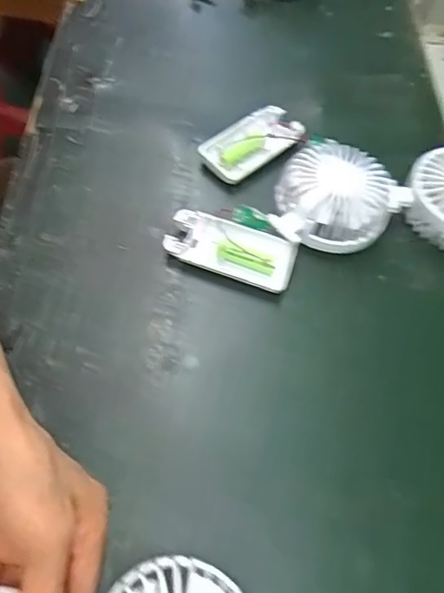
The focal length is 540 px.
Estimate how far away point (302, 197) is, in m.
0.413
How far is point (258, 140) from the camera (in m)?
0.479
